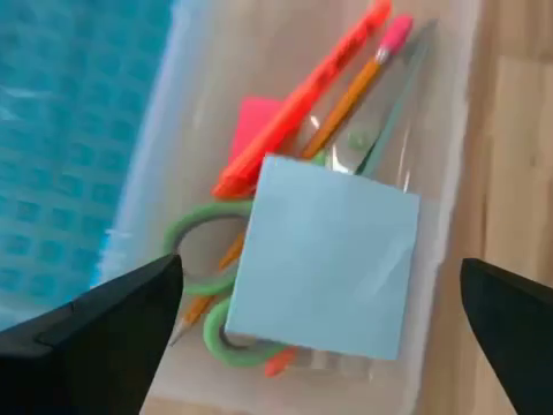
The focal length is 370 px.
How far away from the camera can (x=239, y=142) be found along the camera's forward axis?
176 mm

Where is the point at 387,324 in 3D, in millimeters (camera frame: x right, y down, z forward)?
(51, 53, 167)

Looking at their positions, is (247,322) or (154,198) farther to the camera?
(154,198)

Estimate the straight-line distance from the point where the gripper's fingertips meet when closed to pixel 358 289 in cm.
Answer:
5.9

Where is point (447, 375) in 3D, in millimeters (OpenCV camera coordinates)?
(84, 82, 176)

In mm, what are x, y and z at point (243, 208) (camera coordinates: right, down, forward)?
(-14, 0, 163)

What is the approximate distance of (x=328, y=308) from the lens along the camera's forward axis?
15.8 cm

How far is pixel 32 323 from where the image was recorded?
0.067m

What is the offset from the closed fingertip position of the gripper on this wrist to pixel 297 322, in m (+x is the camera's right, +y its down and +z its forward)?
(-0.007, 0.028, 0.046)

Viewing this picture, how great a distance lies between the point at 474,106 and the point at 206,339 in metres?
0.176

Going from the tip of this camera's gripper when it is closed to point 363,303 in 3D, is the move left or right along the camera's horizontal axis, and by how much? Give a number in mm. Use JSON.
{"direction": "right", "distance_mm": 23}

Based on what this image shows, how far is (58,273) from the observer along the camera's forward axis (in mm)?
185

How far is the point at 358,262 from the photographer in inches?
6.37

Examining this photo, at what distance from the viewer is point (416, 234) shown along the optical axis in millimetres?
175

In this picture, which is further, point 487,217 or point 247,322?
point 487,217

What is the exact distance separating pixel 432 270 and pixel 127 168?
16.1cm

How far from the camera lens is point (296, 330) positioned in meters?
0.154

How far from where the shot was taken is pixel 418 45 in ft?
0.646

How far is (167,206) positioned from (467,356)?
0.165 metres

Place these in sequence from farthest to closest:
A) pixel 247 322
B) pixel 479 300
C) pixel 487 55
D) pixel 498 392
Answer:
pixel 487 55 > pixel 498 392 > pixel 247 322 > pixel 479 300

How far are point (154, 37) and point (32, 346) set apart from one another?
0.600 ft

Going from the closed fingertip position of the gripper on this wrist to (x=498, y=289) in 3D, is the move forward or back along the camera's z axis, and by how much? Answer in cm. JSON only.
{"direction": "back", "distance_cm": 2.2}

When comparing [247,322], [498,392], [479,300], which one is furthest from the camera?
[498,392]

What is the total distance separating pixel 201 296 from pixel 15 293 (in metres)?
0.092

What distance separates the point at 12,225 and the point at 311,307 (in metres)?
0.152

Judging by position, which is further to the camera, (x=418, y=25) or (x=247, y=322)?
(x=418, y=25)

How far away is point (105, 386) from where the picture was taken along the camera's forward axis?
0.232 ft
